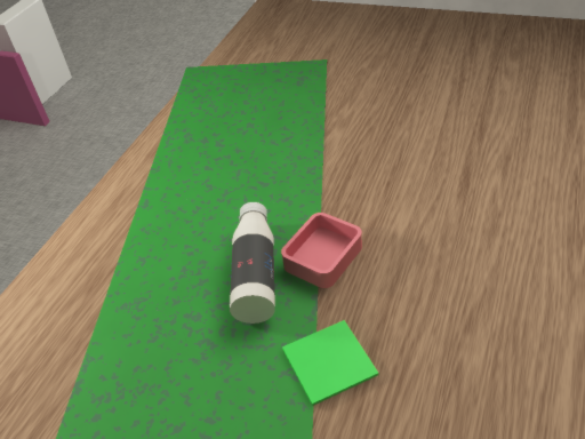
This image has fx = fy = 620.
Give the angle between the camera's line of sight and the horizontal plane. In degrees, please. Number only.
44
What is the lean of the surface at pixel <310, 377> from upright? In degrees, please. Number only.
90
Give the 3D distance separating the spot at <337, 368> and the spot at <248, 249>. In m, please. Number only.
0.146
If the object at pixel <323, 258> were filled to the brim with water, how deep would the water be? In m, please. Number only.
0.019
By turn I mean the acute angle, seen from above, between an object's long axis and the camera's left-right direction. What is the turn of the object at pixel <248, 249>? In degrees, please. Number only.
88
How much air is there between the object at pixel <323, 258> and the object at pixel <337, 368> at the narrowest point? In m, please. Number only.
0.046
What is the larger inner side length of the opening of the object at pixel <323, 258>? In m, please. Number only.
0.066
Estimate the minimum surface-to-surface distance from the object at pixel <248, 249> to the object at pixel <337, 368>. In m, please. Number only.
0.034
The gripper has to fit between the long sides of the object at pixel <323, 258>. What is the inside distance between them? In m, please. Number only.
0.052
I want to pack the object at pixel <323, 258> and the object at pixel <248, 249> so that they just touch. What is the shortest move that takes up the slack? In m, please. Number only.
0.008
